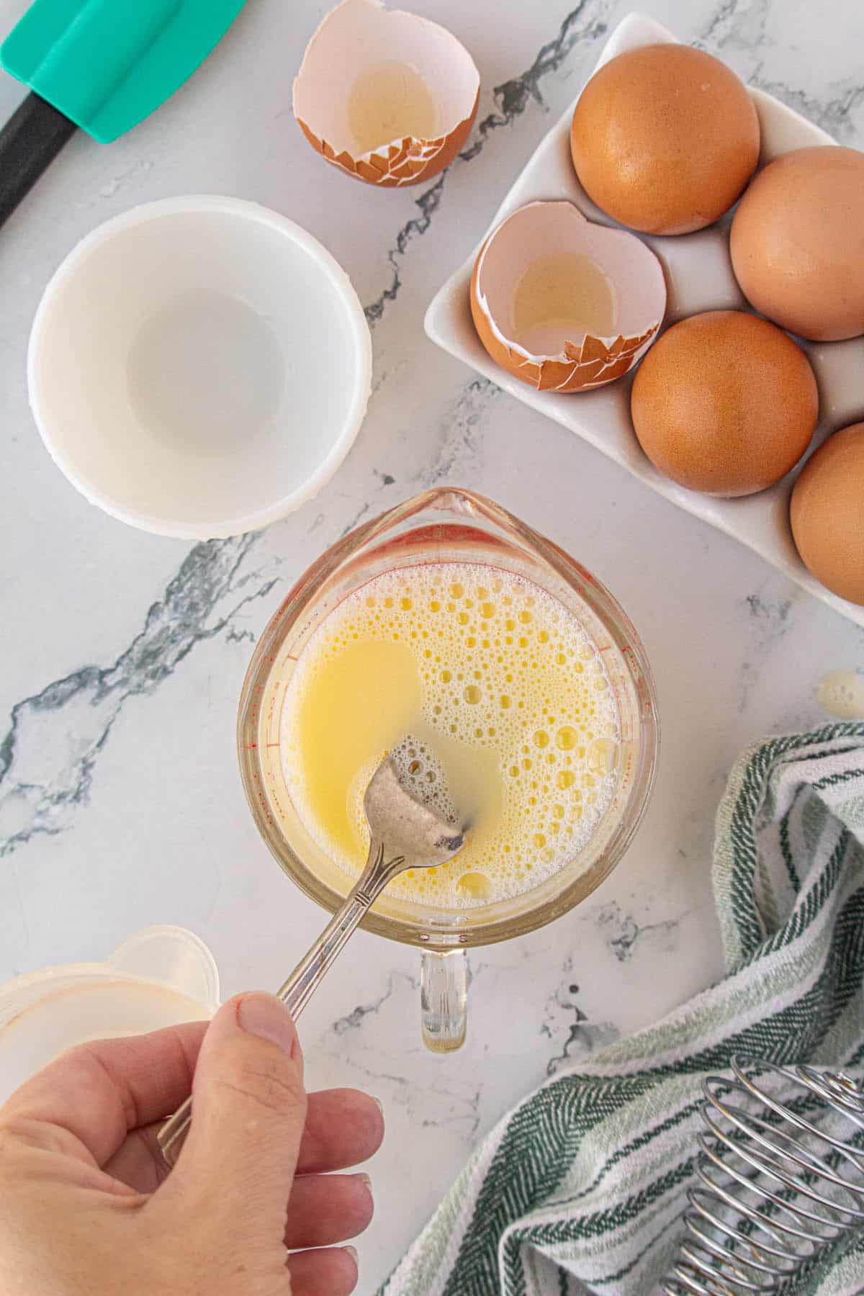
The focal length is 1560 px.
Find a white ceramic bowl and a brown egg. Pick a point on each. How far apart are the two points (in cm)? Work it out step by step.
White ceramic bowl: pixel (199, 367), depth ≈ 39.8 cm
Brown egg: pixel (664, 139), depth ≈ 33.6 cm
Difference across the image ≈ 11.6 cm
Depth difference = 39.8 - 33.6 = 6.2 cm
Straight-line distance = √(difference across the image² + depth difference²) = √(11.6² + 6.2²) = 13.2 cm
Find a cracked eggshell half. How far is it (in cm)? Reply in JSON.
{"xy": [565, 298], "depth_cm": 37.7}
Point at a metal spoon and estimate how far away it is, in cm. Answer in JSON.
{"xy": [384, 862], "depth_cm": 34.4}
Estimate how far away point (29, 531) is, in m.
0.392
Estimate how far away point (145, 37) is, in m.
0.377
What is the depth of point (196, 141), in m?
0.387
